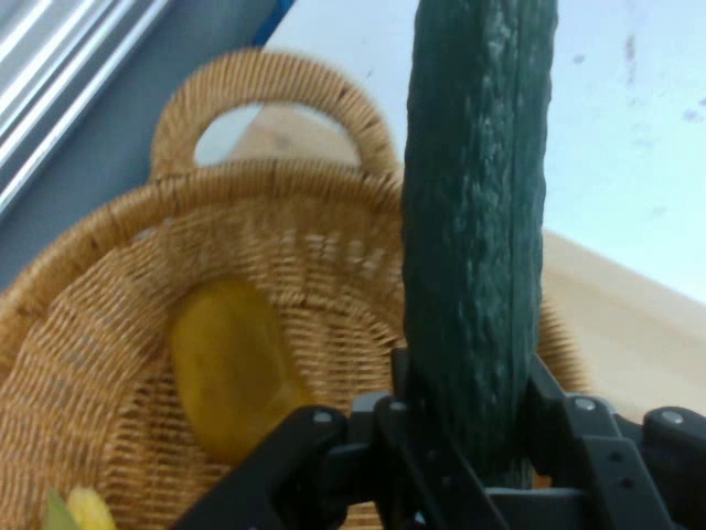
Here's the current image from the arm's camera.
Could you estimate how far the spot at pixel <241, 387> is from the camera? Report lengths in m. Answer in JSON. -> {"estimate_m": 0.281}
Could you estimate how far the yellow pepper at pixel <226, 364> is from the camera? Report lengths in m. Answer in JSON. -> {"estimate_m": 0.285}
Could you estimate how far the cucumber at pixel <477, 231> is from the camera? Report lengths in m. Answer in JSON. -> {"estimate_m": 0.139}
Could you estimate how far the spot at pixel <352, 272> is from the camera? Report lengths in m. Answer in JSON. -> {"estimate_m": 0.338}
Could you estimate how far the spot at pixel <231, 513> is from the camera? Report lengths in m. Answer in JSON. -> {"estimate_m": 0.101}
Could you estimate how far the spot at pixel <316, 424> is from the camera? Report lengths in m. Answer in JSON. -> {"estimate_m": 0.130}
